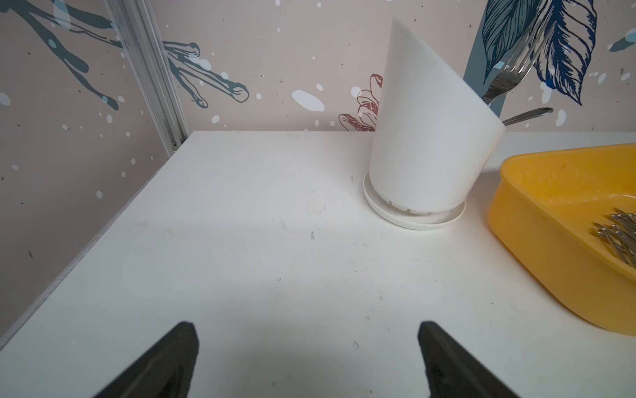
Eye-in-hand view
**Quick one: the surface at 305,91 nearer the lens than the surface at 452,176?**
no

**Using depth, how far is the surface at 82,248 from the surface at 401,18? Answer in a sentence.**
Measured in 3D, the distance from the surface at 82,248 to the surface at 401,18 is 54.7 cm.

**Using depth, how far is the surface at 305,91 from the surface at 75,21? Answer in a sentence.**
In the real scene, the surface at 305,91 and the surface at 75,21 are separated by 31.6 cm, point to point.

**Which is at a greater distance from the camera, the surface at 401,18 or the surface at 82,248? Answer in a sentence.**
When the surface at 401,18 and the surface at 82,248 are compared by camera distance, the farther is the surface at 401,18.

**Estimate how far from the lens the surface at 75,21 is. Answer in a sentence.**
From where the picture was taken, the surface at 75,21 is about 28.3 cm away.

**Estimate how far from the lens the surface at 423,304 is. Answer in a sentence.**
The distance from the camera to the surface at 423,304 is 20.5 cm.

